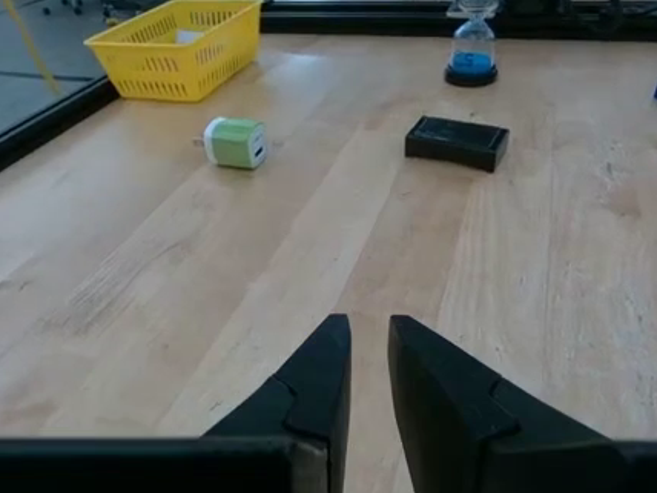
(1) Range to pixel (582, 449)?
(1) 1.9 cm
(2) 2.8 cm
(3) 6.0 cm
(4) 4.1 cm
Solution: 4
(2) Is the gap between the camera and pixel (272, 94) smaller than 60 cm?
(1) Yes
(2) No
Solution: 1
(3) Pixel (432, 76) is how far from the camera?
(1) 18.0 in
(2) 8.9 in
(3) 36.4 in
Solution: 1
